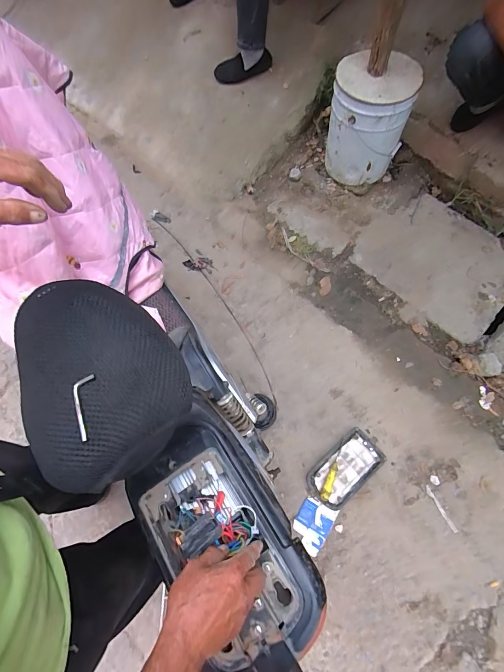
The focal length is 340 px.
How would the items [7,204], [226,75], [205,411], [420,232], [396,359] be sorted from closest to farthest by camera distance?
[7,204] < [205,411] < [396,359] < [420,232] < [226,75]

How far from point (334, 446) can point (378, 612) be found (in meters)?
0.494

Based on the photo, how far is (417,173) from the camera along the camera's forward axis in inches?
63.22

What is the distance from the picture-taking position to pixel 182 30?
1.808 m

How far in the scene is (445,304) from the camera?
1360mm

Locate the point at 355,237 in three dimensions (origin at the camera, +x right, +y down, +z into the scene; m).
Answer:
(0.452, -0.428, 1.473)

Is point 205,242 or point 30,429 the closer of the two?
point 30,429

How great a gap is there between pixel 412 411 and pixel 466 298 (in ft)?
1.763

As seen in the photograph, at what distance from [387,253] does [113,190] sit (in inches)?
43.76

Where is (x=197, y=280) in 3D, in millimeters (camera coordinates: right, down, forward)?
(-227, -235, 1421)

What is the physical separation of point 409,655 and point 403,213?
1596 millimetres

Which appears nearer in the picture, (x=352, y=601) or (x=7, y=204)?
(x=7, y=204)

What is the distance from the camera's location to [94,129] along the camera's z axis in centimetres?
172.7

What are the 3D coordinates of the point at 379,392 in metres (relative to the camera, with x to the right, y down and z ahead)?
(0.466, 0.208, 1.236)

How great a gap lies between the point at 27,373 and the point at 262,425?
854 millimetres

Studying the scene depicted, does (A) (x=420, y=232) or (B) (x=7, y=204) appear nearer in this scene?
(B) (x=7, y=204)

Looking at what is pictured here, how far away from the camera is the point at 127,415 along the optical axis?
400mm

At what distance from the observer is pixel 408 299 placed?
1.378 m

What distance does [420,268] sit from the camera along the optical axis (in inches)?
55.59

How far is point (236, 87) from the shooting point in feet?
5.444

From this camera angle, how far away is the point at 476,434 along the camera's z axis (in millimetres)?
1200

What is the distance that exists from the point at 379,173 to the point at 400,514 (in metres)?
1.355

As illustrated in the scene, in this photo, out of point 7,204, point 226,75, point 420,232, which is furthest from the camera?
point 226,75
